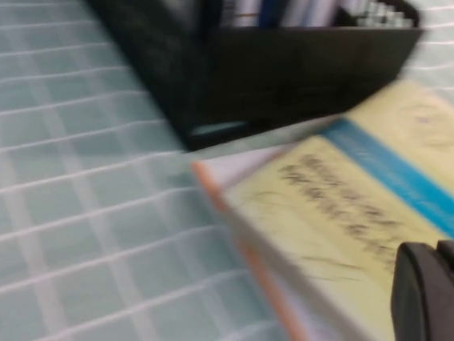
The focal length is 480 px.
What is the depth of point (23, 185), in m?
0.358
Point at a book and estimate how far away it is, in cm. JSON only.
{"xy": [403, 169], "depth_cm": 40.1}
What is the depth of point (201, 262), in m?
0.342
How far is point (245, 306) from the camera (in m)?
0.325
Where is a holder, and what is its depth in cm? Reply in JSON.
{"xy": [252, 81], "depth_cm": 38.6}
